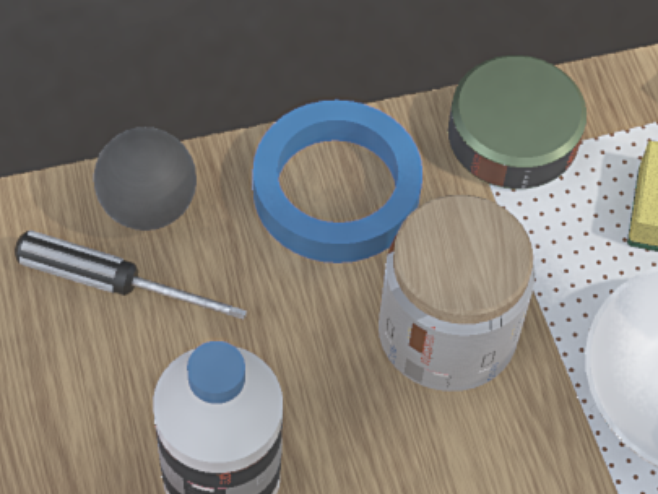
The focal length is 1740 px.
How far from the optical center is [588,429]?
1041 mm

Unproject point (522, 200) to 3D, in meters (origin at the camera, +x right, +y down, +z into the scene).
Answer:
(0.123, -0.029, 1.119)

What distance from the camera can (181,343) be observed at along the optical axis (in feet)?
3.477

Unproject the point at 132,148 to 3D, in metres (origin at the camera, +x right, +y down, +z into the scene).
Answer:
(-0.119, -0.060, 1.053)

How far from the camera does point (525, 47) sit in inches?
59.29

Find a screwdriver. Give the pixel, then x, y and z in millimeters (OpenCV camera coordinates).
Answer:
(99, 270), at (-140, 14, 1058)

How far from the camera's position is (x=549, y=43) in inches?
59.43

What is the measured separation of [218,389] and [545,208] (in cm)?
31.4

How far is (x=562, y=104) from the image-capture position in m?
1.114

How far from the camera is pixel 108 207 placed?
1.064 metres

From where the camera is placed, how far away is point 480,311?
0.967 metres

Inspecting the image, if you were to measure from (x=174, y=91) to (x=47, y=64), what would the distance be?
0.121 m

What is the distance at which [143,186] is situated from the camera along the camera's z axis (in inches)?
41.27
